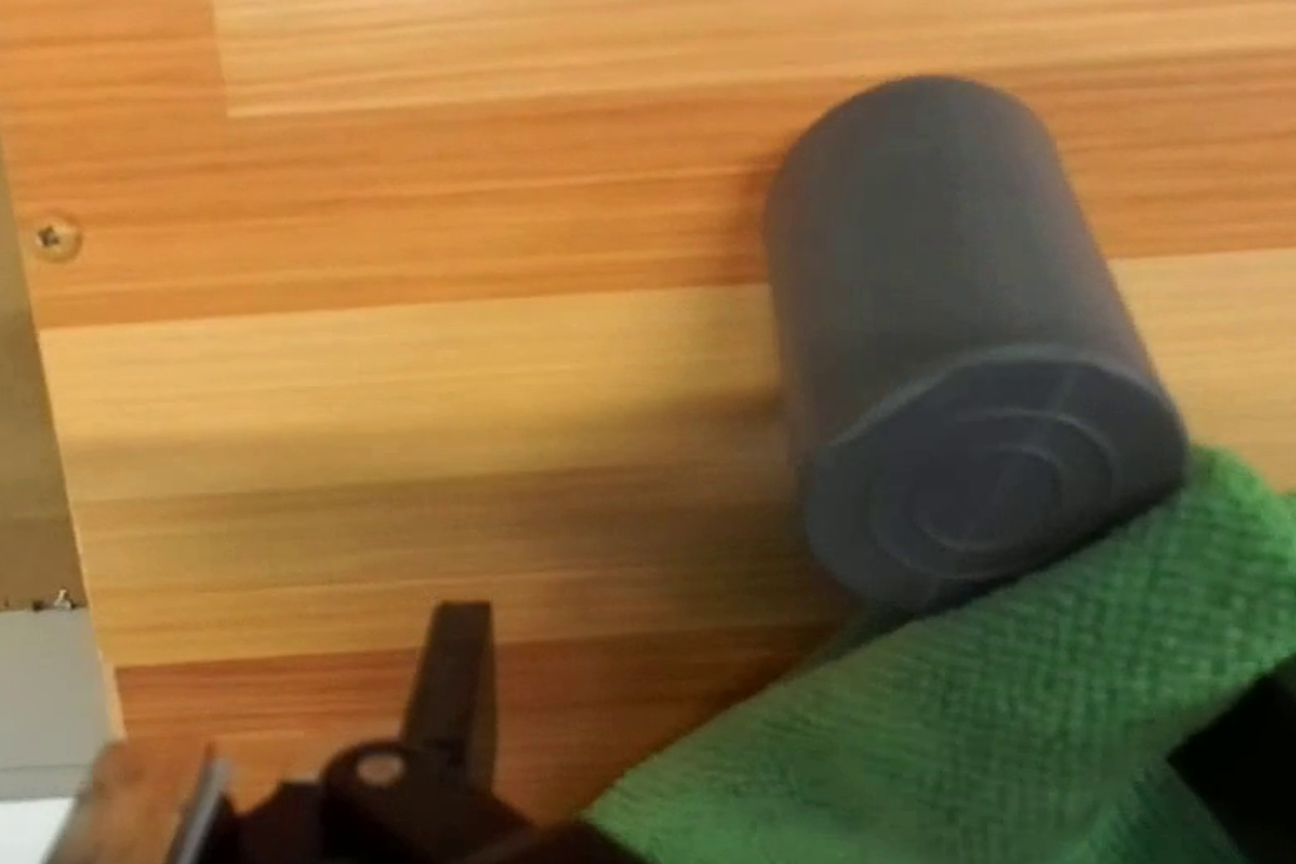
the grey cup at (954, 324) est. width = 4 centimeters
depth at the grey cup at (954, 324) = 14 centimeters
